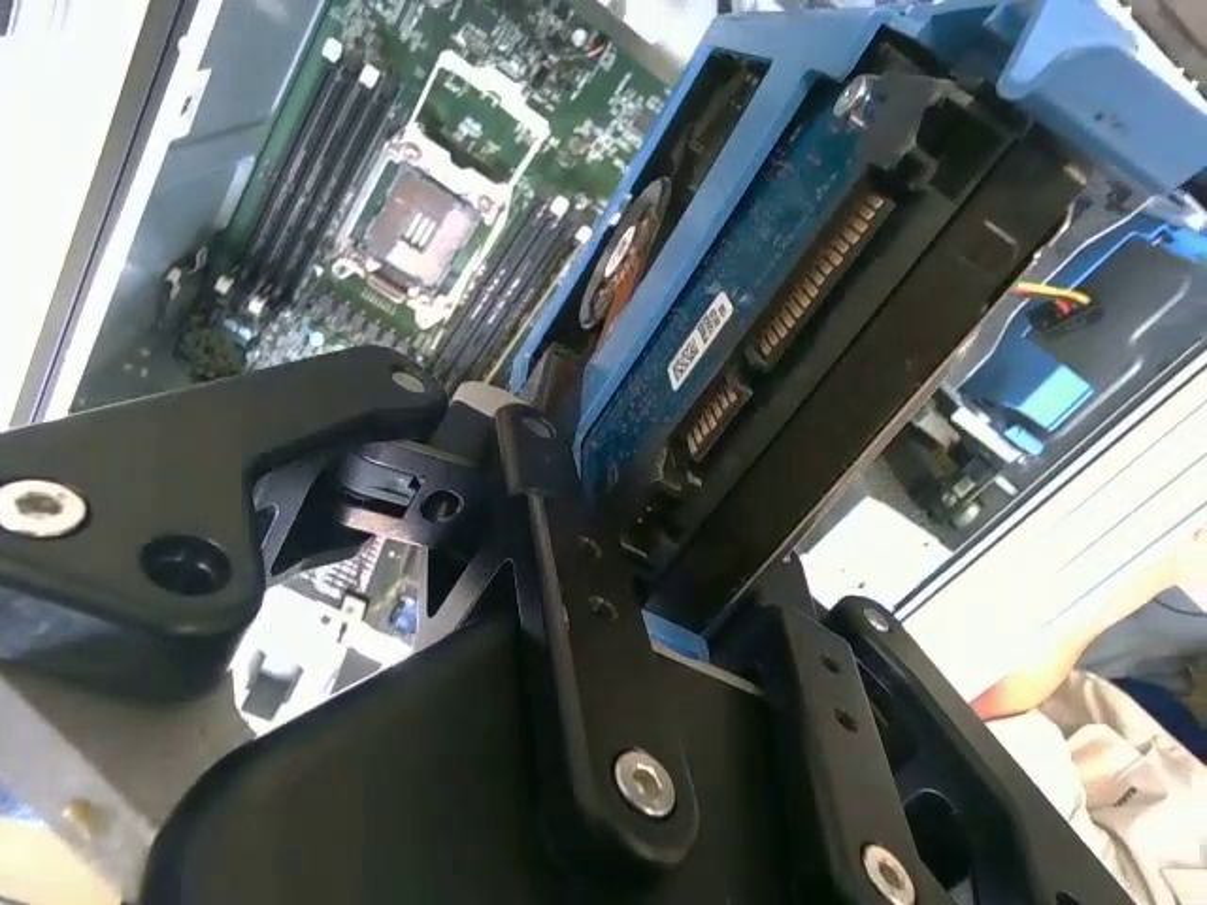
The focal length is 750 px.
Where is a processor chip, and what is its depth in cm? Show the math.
Position in the image: (425, 225)
Opposite edges: (390, 276), (445, 189)
Span in pixels = sqrt((445 - 390)**2 + (276 - 189)**2) = 103 px
True span ~ 6.2 cm
Depth = focal length * true span / span in pixels = 750 * 6.2 / 103 = 45.1 cm
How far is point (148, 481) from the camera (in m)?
0.069
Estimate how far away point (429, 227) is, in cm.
43.0
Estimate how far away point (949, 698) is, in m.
0.105
